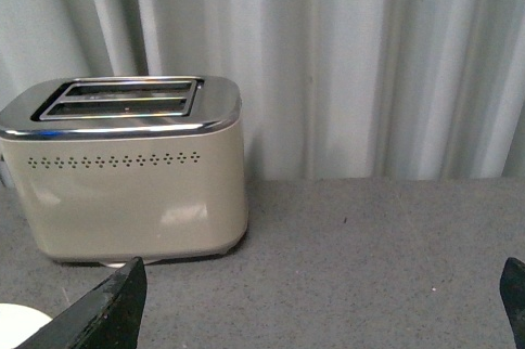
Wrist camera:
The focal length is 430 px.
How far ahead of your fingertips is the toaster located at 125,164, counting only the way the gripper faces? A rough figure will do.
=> 0.30 metres
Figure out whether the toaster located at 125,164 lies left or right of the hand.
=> left
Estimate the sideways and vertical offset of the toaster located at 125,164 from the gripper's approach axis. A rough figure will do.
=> left by 0.16 metres, then down by 0.14 metres
